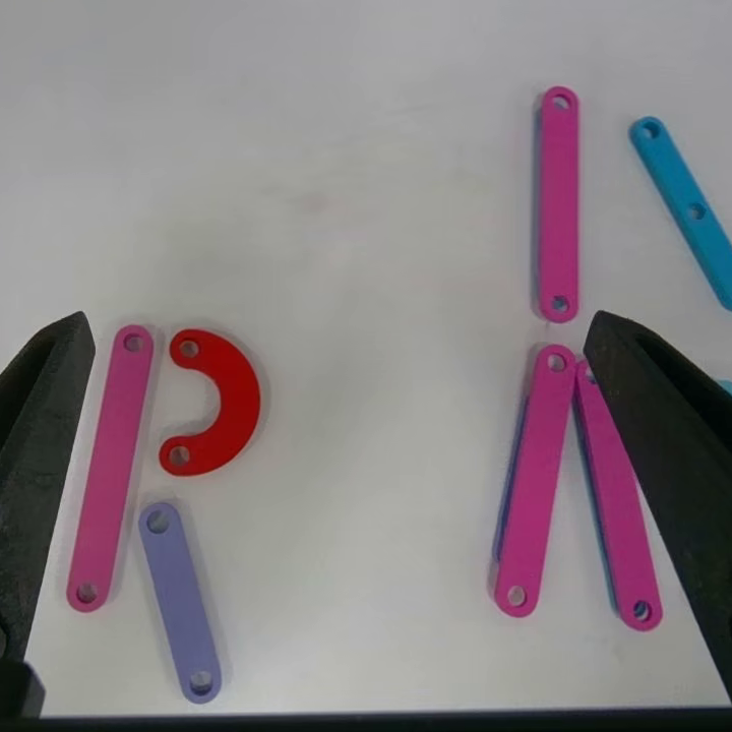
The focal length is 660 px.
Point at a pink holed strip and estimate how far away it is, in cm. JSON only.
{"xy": [521, 557], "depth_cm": 30.1}
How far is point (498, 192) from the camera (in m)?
0.351
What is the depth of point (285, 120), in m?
0.347
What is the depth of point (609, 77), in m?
0.374
